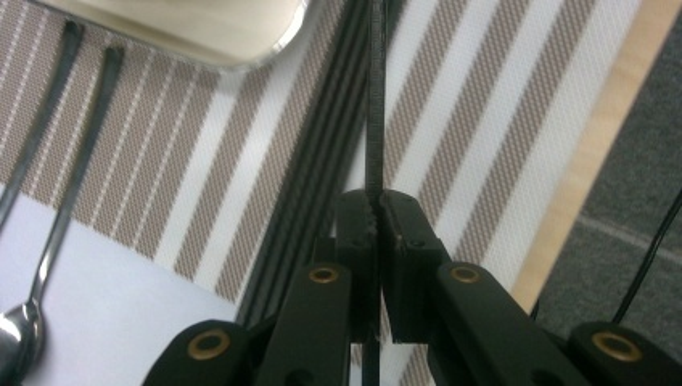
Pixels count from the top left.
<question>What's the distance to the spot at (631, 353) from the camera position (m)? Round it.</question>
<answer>The camera is 0.05 metres from the spot at (631, 353).</answer>
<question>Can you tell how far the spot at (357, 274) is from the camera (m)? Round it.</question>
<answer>It's about 0.08 metres away.</answer>
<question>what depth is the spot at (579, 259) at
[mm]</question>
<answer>The depth is 724 millimetres.</answer>
